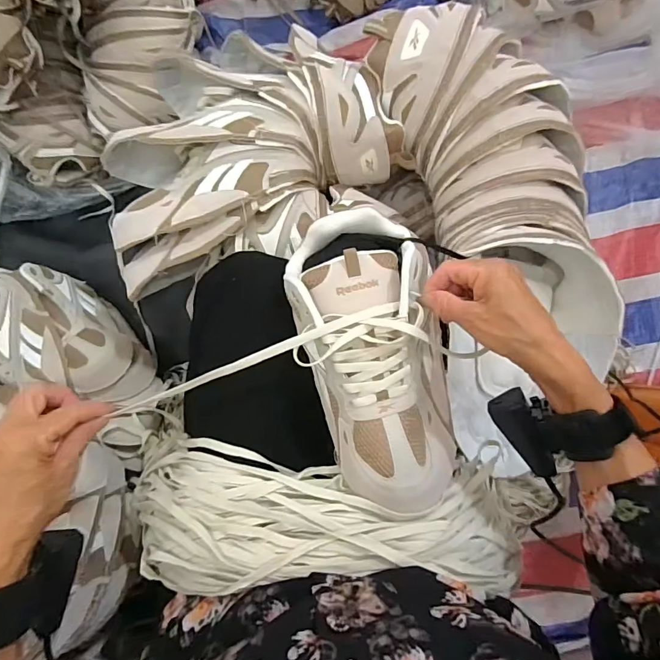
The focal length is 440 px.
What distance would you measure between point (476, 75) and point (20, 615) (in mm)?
618

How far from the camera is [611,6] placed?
712 mm

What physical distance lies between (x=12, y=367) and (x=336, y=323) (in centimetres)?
43.6

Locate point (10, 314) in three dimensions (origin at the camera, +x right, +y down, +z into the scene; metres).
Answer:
(-0.393, -0.018, 0.540)

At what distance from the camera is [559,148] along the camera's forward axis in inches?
20.07

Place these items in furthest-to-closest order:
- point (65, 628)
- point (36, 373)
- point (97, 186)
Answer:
point (97, 186)
point (36, 373)
point (65, 628)

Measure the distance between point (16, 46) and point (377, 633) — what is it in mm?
754

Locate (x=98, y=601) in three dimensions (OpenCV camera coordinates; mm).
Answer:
(-233, 272, 440)

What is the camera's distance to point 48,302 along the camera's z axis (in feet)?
1.902

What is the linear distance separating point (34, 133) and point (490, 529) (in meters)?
0.783

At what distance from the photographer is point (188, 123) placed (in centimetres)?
48.0

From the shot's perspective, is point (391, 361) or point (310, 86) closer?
point (391, 361)

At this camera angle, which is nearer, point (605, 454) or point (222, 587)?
point (605, 454)

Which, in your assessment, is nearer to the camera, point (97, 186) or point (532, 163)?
point (532, 163)

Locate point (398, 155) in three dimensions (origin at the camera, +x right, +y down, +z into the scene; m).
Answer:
(0.081, -0.205, 0.510)

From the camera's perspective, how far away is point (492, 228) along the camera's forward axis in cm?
45.5

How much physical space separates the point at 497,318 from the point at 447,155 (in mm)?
261

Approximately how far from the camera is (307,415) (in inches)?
19.07

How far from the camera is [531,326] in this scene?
313 millimetres

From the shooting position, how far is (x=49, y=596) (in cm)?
33.0

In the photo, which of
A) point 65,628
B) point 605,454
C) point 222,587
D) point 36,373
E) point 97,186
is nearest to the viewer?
point 605,454

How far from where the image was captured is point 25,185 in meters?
0.682
